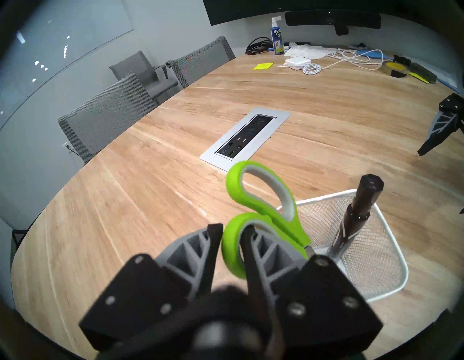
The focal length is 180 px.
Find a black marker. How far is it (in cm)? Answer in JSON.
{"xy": [369, 189], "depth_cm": 9.9}
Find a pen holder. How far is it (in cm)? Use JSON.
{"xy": [372, 263], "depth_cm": 19.7}
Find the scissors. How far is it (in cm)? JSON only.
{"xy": [284, 225], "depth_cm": 12.8}
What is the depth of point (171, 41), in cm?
158.3
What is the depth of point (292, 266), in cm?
7.6
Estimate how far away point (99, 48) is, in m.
1.60
